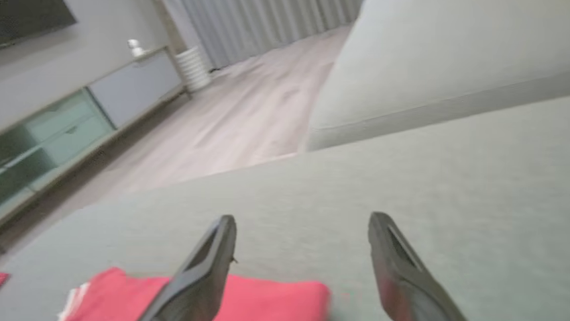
The range from the camera to the spot at (468, 51) is 50.3 cm.
The range from the camera to the spot at (78, 261) is 35.6 cm.
The z-distance from the camera to the spot at (346, 298) is 17.4 cm.
In the comparison between the spot at (180, 218) and the spot at (514, 161), the closer to the camera is the spot at (514, 161).
Looking at the spot at (43, 118) and the spot at (272, 303), what sits nearer the lens is the spot at (272, 303).
